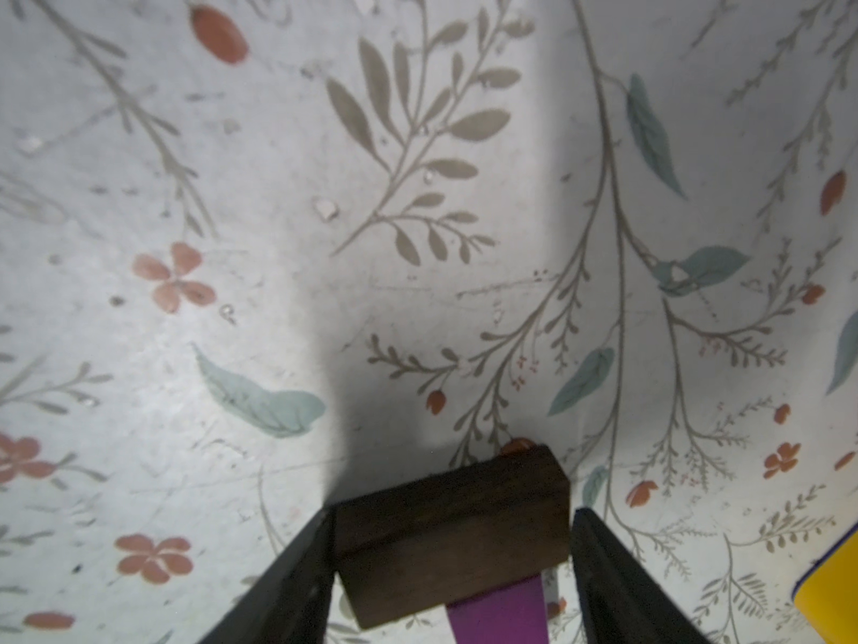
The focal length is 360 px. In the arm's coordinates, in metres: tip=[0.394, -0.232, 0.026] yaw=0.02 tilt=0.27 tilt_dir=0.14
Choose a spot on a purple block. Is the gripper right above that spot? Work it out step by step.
Purple block: pixel (502, 615)
Where the gripper would land: (456, 526)
Error right in the picture ~ 0.011 m
Error up in the picture ~ -0.028 m
Picture right, in the arm's axes = (cos(yaw), sin(yaw)) = (cos(0.02), sin(0.02)) = (1.000, 0.020)
Picture up, in the arm's axes = (-sin(yaw), cos(yaw)) = (-0.020, 1.000)
Move = error right * picture right + error up * picture up = 0.011 * (1.000, 0.020) + (-0.028) * (-0.020, 1.000) = (0.012, -0.028) m
Goal = tip + move = (0.394, -0.232) + (0.012, -0.028) = (0.406, -0.260) m
Length of the move = sqrt(0.012**2 + (-0.028)**2) = 0.030 m
Lined up (within 0.02 m)? 0.030 >= 0.02, so no
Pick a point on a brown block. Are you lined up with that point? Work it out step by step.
Brown block: pixel (437, 540)
Where the gripper would land: (456, 526)
Error right in the picture ~ -0.007 m
Error up in the picture ~ 0.006 m (measured in the arm's xy plane; from this camera angle, the point appears below the landing spot)
Picture right, in the arm's axes = (cos(yaw), sin(yaw)) = (cos(0.02), sin(0.02)) = (1.000, 0.020)
Picture up, in the arm's axes = (-sin(yaw), cos(yaw)) = (-0.020, 1.000)
Move = error right * picture right + error up * picture up = -0.007 * (1.000, 0.020) + 0.006 * (-0.020, 1.000) = (-0.007, 0.006) m
Goal = tip + move = (0.394, -0.232) + (-0.007, 0.006) = (0.387, -0.226) m
Length of the move = sqrt((-0.007)**2 + 0.006**2) = 0.009 m
Lined up (within 0.02 m)? 0.009 < 0.02, so yes
